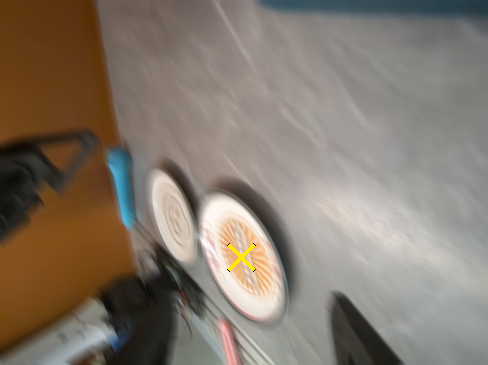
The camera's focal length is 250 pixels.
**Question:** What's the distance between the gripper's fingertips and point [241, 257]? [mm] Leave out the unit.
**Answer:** 271

